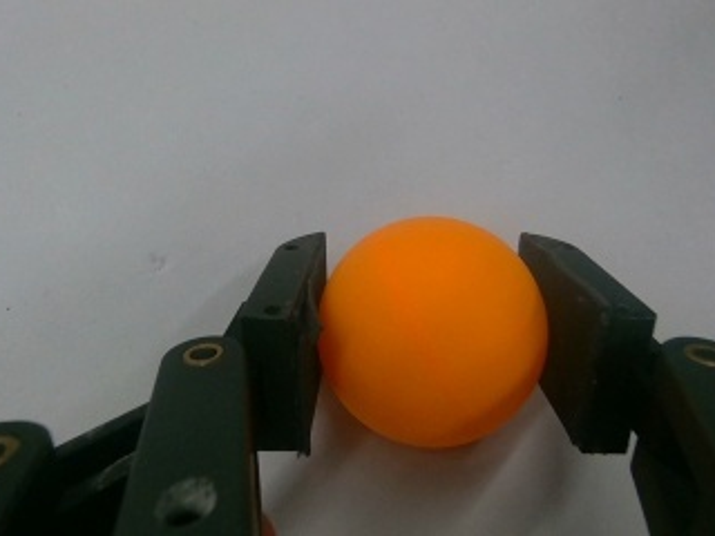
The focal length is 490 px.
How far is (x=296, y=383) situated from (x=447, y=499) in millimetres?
42

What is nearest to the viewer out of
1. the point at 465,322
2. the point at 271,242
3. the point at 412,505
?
the point at 465,322

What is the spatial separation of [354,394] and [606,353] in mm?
37

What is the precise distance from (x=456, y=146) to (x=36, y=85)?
12.7 centimetres

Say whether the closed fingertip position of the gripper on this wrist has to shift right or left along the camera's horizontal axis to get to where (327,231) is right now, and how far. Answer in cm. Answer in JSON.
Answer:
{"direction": "left", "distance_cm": 2.1}

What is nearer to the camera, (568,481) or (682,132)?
(568,481)

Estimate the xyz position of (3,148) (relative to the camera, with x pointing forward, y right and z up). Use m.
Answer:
(0.136, -0.098, 0.033)

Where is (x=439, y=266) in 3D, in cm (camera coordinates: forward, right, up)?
(6.8, 1.1, 0.0)

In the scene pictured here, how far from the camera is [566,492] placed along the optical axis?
9.1 cm

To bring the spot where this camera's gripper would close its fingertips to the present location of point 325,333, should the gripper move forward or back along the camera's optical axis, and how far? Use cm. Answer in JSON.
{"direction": "back", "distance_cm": 3.4}

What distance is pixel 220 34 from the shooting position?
160mm

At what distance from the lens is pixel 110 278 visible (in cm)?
11.6

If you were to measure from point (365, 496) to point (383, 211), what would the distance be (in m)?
0.067

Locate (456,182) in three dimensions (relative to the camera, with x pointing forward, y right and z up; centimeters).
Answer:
(12.9, 2.7, 2.3)

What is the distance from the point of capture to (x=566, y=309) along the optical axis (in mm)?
78

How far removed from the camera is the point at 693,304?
110 mm

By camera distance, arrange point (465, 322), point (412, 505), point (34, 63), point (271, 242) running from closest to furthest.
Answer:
point (465, 322)
point (412, 505)
point (271, 242)
point (34, 63)

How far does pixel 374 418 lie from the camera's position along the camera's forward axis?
73 millimetres

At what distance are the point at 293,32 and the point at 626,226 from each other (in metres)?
0.118

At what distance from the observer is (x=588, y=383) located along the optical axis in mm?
71

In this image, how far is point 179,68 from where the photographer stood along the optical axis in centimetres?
15.2

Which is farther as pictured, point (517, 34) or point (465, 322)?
point (517, 34)

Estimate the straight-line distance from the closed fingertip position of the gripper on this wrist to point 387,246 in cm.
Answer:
4.0

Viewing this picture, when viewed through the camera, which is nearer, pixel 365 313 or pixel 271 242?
pixel 365 313

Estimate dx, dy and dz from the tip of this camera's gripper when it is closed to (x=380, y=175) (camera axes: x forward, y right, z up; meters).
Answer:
(0.019, -0.007, 0.027)

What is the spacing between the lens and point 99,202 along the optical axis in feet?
0.416
